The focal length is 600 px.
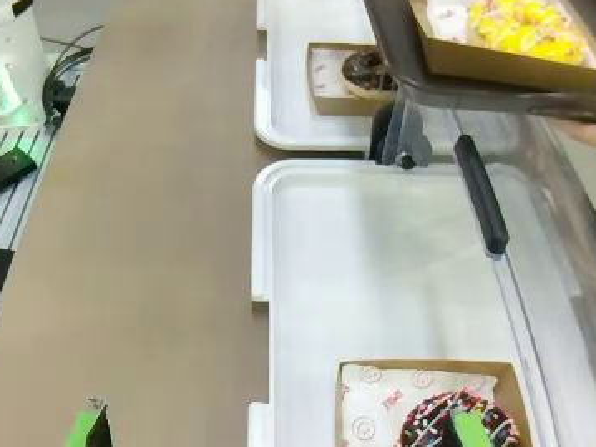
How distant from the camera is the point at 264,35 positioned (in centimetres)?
84.6

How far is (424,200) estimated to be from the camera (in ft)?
2.045

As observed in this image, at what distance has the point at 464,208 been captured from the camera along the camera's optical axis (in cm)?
62.0

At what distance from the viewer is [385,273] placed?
1.811ft

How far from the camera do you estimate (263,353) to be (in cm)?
49.4

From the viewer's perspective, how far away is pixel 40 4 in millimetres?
3001

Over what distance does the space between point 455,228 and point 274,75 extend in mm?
318

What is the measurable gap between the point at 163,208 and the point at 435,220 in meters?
0.279

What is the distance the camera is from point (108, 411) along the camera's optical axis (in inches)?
17.63

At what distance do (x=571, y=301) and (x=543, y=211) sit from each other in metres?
0.121

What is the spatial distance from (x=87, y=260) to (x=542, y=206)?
47.7cm

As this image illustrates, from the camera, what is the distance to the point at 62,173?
0.645 m

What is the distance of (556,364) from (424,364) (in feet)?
0.428

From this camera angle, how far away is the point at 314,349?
19.40 inches

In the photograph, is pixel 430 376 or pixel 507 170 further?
pixel 507 170

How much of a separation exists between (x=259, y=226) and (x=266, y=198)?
1.60 inches

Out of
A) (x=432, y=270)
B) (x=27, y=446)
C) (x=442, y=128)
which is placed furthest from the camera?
(x=442, y=128)

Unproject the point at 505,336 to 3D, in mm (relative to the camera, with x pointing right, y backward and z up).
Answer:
(184, -504, -97)

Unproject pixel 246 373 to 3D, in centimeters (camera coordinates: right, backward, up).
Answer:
(-4.1, -48.0, -12.2)

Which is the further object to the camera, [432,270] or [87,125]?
[87,125]

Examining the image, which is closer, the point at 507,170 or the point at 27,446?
the point at 27,446

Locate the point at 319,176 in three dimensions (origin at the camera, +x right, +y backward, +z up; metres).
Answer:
(0.023, -0.625, 0.048)

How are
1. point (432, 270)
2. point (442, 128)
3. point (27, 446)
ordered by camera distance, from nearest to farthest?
point (27, 446) → point (432, 270) → point (442, 128)
